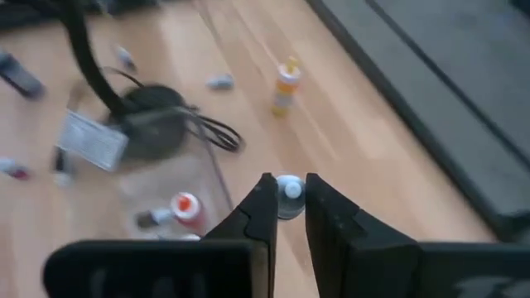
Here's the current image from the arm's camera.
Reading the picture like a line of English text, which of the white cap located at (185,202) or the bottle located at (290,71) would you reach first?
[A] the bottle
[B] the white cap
[B]
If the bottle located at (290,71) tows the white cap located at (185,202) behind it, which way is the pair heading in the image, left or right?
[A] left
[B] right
[B]
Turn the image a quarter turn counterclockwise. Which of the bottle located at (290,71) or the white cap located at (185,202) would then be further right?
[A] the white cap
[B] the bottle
[A]
